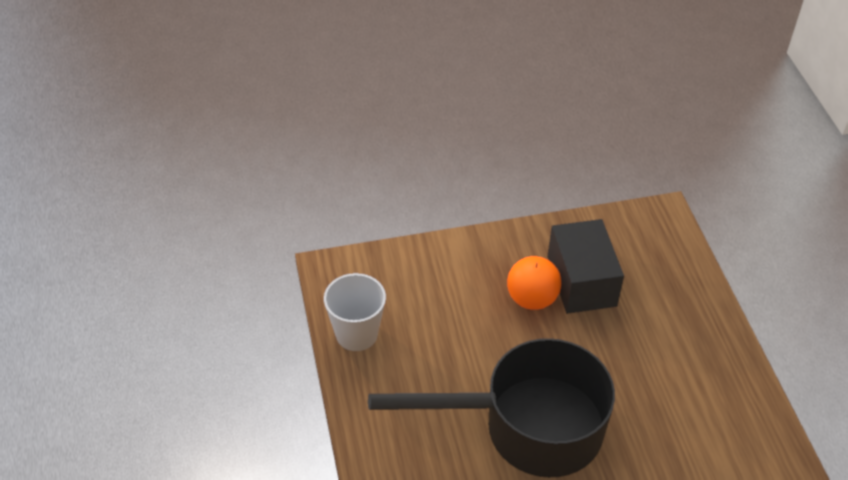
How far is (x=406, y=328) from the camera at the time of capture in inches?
67.57

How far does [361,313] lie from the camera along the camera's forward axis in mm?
1717

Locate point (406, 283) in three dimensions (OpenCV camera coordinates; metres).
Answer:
(-0.028, 0.068, 1.774)

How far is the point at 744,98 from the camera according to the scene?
9.975 feet

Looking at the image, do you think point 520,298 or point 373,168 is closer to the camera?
point 520,298

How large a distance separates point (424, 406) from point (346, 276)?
0.858 feet

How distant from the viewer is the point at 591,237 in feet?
5.708

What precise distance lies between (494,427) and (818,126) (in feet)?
5.885

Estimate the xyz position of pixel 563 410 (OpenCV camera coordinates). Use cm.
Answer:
(20.0, 24.5, 161.8)

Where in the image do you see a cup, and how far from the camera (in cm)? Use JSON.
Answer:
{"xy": [355, 305], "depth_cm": 170.7}

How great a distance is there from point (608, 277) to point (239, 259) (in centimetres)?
119.5

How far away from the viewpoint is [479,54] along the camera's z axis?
3.150m

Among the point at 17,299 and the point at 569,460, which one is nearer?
the point at 569,460

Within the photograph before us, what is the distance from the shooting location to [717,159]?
288.5 cm

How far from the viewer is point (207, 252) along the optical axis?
2.662 m

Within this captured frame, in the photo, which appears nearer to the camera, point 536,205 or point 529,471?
point 529,471

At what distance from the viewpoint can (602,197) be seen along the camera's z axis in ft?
9.164

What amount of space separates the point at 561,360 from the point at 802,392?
102.3 cm

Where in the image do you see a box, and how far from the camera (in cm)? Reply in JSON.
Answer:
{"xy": [585, 266], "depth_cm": 170.1}
